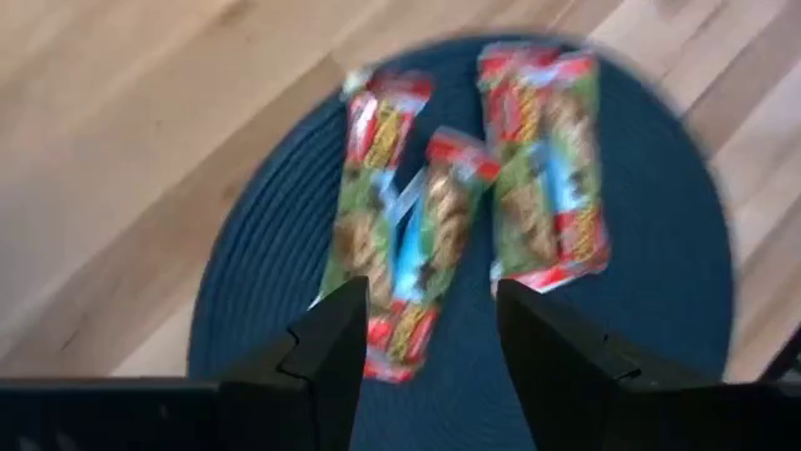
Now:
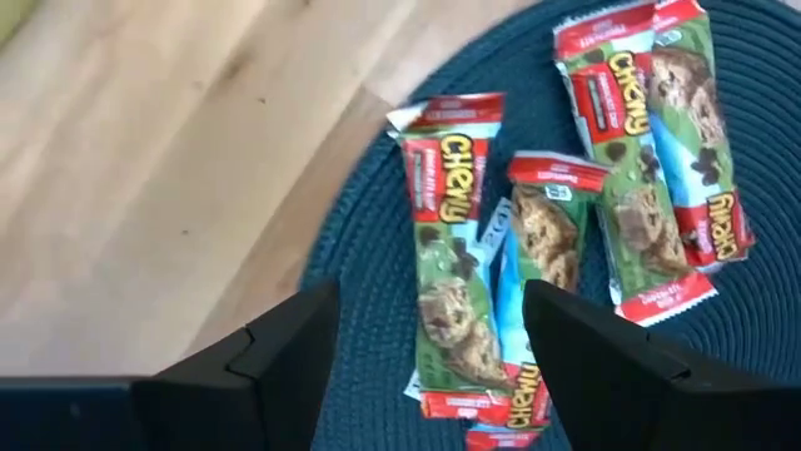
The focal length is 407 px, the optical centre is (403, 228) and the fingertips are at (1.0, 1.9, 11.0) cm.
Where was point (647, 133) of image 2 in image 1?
[535, 144]
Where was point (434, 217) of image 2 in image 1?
[360, 161]
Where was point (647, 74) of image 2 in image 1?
[543, 102]
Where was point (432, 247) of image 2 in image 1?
[353, 184]
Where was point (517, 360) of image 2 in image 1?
[404, 298]
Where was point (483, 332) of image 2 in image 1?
[379, 263]
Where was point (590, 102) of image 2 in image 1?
[497, 112]
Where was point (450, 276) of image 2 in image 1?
[363, 212]
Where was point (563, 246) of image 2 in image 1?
[457, 211]
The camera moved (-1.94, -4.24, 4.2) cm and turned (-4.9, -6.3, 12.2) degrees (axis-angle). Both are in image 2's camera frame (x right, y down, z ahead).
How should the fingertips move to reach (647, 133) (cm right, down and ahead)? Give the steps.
Match in image 1: (535, 144)
Lens distortion: small
Corrected for the turn = (535, 144) rotated by (4.9, 6.3, -12.2) degrees = (564, 70)
Disparity in x = 564 - 647 = -83 px
Pixels from centre = 564 - 403 = 161 px
Depth = (focal length × move right - pixels from centre × move ahead) / disparity = (407 × (-1.94) - 161 × 4.2) / (-83) = (-789.58 - 676.2) / (-83) = -1465.78 / (-83) = 17.7 cm
Right of the camera ≈ 10.8 cm
Down from the camera ≈ -4.2 cm
Offset = (right, down, depth) - fingertips = (10.8, -4.2, 17.7) - (1.0, 1.9, 11.0) = (9.8, -6.1, 6.7) cm
If I closed now, would that point be between the fingertips? no
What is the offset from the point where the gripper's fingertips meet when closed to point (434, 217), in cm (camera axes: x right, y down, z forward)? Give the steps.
Match in image 1: (360, 161)
Lens distortion: small
Corrected for the turn = (360, 161) rotated by (4.9, 6.3, -12.2) degrees = (387, 132)
Disparity in y = 132 - 217 = -85 px
Pixels from centre = 132 - 228 = -96 px
Depth = (focal length × move down - pixels from centre × move ahead) / disparity = (407 × (-4.24) - (-96) × 4.2) / (-85) = (-1725.68 - (-403.2)) / (-85) = -1322.48 / (-85) = 15.6 cm
Right of the camera = (x - centre x) × depth / focal length = (434 - 403) × 15.6 / 407 = 1.2 cm
Down from the camera = (y - centre y) × depth / focal length = (217 - 228) × 15.6 / 407 = -0.4 cm
Offset = (right, down, depth) - fingertips = (1.2, -0.4, 15.6) - (1.0, 1.9, 11.0) = (0.2, -2.3, 4.6) cm
If I closed now, would that point be between the fingertips? no
